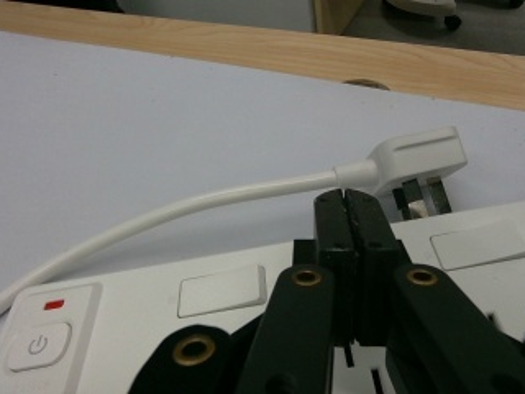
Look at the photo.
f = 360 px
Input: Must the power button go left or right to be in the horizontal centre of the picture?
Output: right
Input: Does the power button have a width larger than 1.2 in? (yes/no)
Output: no
